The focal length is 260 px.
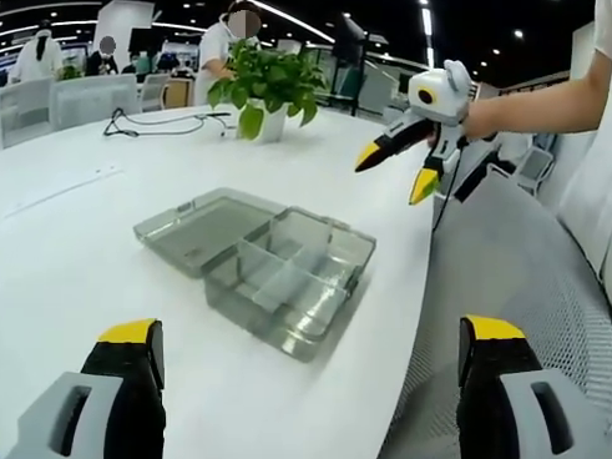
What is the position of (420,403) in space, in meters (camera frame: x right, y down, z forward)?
(0.098, 0.155, 0.177)

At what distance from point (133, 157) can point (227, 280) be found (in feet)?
1.489

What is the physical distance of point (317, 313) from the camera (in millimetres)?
250

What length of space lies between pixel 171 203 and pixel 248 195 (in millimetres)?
127

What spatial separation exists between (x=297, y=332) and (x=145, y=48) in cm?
405.0

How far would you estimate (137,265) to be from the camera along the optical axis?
0.248 meters

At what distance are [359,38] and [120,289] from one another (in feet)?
7.916

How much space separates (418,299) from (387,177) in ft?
1.450

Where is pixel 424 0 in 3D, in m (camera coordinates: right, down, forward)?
(1.889, -3.551, 2.626)

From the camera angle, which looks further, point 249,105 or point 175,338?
point 249,105

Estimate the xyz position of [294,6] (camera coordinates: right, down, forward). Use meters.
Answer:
(-0.231, -4.260, 3.718)

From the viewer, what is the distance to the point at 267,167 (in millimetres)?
560

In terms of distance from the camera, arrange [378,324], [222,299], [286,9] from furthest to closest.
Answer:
[286,9], [378,324], [222,299]

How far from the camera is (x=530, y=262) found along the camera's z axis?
198 millimetres

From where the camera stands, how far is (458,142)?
11.72 inches

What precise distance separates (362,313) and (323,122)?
1193 mm

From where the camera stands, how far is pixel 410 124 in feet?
1.081

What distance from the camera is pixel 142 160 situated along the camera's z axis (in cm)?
48.9

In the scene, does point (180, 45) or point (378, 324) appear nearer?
point (378, 324)

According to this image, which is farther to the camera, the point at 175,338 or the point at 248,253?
the point at 248,253

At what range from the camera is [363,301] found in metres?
0.274

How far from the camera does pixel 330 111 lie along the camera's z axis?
1.832m

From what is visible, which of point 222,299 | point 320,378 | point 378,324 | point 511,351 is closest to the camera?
point 511,351
